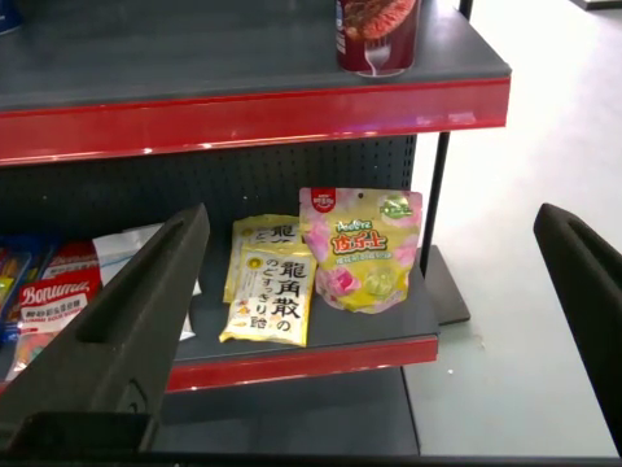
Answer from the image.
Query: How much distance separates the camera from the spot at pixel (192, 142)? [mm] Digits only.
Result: 343
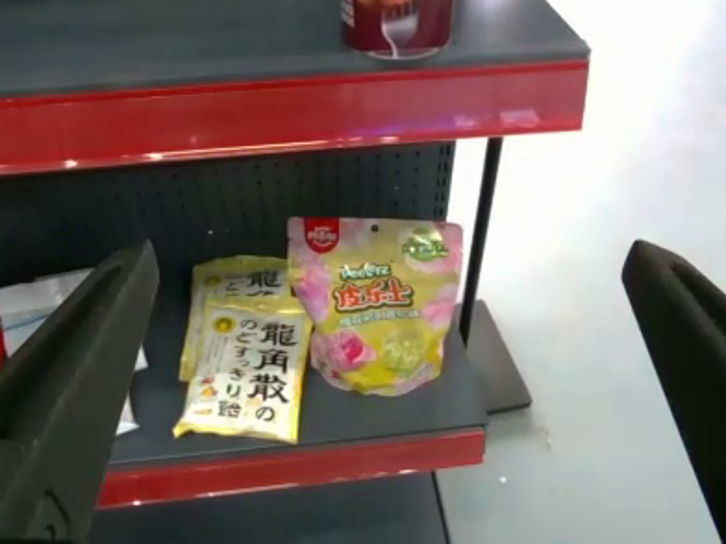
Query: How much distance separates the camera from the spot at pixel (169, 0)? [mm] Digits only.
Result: 426
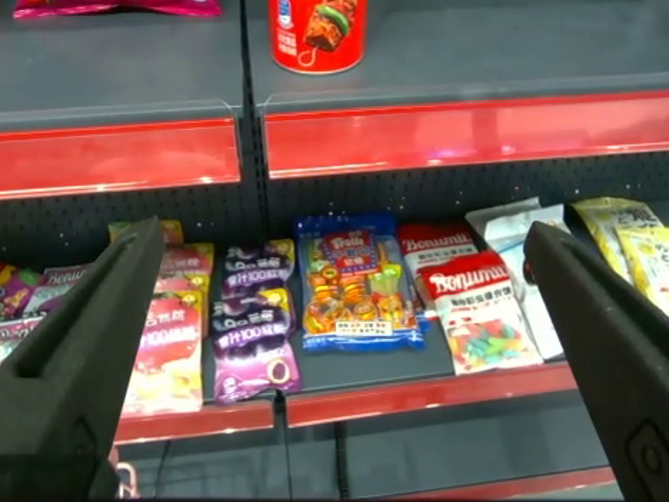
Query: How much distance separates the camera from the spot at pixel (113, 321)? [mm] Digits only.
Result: 89
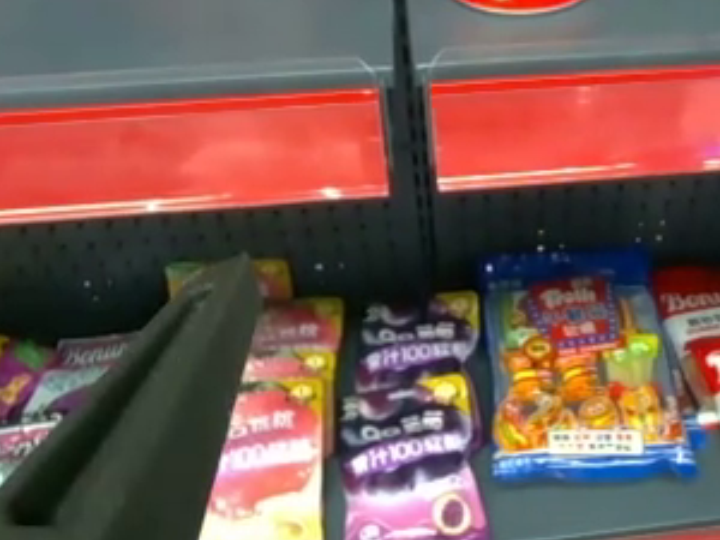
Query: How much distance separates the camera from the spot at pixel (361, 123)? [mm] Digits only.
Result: 287
